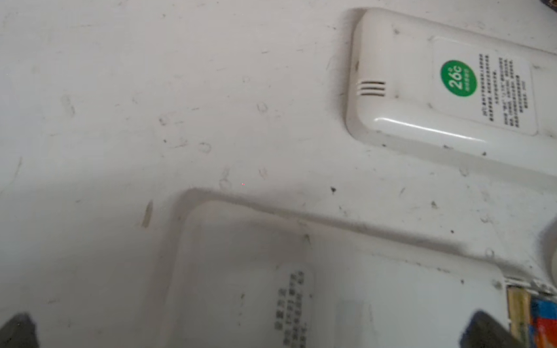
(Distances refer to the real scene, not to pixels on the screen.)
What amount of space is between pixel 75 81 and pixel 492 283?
158mm

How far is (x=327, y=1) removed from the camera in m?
0.192

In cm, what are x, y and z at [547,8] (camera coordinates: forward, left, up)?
(21.9, -13.4, 7.9)

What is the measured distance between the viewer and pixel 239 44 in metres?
0.177

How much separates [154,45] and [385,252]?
0.111 m

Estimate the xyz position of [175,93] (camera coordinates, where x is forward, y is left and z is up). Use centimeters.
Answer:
(16.6, 4.0, 3.0)

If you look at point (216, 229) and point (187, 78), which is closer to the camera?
point (216, 229)

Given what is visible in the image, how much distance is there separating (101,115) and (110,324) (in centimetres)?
6.5

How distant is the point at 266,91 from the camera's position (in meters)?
0.174

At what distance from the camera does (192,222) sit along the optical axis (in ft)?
0.483

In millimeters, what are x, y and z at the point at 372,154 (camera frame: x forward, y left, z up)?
(177, -36, 9)

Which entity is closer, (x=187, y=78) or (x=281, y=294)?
(x=281, y=294)

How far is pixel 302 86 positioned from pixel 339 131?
0.023 m

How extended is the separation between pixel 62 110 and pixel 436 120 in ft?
0.452

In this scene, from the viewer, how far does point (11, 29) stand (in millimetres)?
157

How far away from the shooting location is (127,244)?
150 millimetres

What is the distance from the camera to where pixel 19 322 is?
9.2 centimetres

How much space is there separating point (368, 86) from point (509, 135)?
0.179 ft

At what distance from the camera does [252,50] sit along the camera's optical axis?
17.7 cm

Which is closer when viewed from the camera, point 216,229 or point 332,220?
point 216,229

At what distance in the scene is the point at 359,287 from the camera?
0.148m
